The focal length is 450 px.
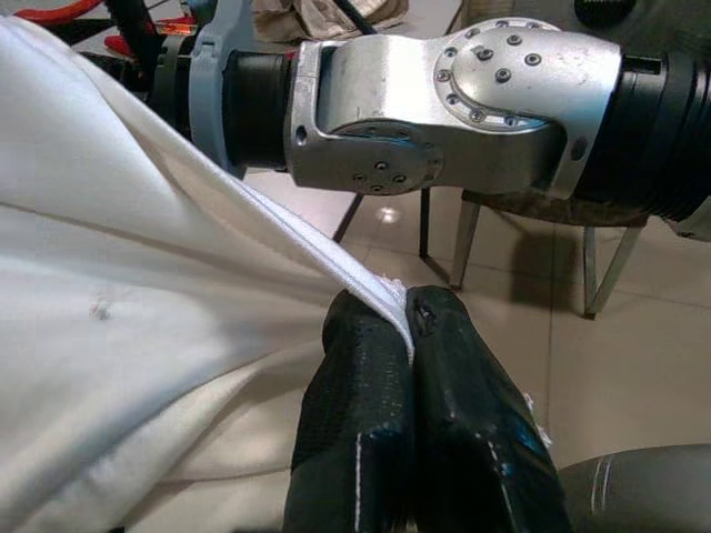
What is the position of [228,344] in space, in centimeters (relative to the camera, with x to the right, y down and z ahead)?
(-3.0, 1.8, 10.5)

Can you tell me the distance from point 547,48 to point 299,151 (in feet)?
0.321

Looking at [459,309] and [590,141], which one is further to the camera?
[590,141]

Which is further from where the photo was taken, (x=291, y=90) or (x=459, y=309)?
(x=291, y=90)

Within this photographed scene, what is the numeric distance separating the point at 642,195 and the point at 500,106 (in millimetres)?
67

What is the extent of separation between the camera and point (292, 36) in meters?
0.736

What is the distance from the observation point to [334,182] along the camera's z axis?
0.632 ft

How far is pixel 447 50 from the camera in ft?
0.565

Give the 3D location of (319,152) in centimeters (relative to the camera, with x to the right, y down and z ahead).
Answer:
(-1.5, -4.4, 17.5)

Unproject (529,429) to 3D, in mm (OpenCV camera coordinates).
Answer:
(23, 22, 61)

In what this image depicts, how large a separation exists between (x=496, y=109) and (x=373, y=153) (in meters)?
0.047

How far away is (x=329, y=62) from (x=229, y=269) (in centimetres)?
11.0

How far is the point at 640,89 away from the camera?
0.156 m

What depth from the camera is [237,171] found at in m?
0.197

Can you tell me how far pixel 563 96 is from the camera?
0.514ft

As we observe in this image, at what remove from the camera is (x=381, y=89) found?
0.165 metres

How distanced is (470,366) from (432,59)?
0.472ft

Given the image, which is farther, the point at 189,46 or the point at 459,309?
the point at 189,46

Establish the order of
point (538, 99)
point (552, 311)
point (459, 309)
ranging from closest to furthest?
1. point (459, 309)
2. point (538, 99)
3. point (552, 311)

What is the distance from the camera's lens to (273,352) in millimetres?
104

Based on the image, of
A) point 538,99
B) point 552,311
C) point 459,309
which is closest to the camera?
point 459,309

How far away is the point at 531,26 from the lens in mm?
170

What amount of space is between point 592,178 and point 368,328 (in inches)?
5.60
